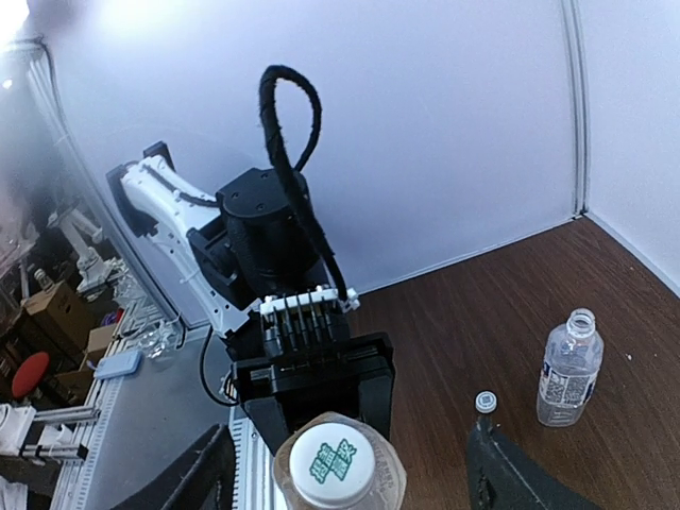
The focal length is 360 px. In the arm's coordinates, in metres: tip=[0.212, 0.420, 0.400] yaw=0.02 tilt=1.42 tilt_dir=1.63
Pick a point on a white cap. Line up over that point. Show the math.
White cap: at (332, 456)
Going straight down, the gripper lands at: (366, 469)
Offset right in the picture ~ -0.010 m
Offset up in the picture ~ 0.004 m
Picture right, in the arm's axes = (cos(yaw), sin(yaw)) = (cos(0.02), sin(0.02)) = (1.000, 0.020)
Picture up, in the arm's axes = (-sin(yaw), cos(yaw)) = (-0.020, 1.000)
Move = offset right * picture right + offset up * picture up = -0.010 * (1.000, 0.020) + 0.004 * (-0.020, 1.000) = (-0.010, 0.004) m
Target = tip + move = (0.212, 0.420) + (-0.010, 0.004) = (0.202, 0.424) m
Distance to move = sqrt((-0.010)**2 + 0.004**2) = 0.011 m
Lined up already (within 0.02 m)? 0.011 < 0.02, so yes
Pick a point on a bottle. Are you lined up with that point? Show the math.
Bottle: at (575, 347)
Going straight down, the gripper lands at: (366, 469)
Offset right in the picture ~ 0.183 m
Offset up in the picture ~ 0.160 m
Picture right, in the arm's axes = (cos(yaw), sin(yaw)) = (cos(0.02), sin(0.02)) = (1.000, 0.020)
Picture up, in the arm's axes = (-sin(yaw), cos(yaw)) = (-0.020, 1.000)
Move = offset right * picture right + offset up * picture up = 0.183 * (1.000, 0.020) + 0.160 * (-0.020, 1.000) = (0.180, 0.164) m
Target = tip + move = (0.212, 0.420) + (0.180, 0.164) = (0.392, 0.584) m
Distance to move = sqrt(0.180**2 + 0.164**2) = 0.244 m
Lined up (within 0.02 m)? 0.244 >= 0.02, so no
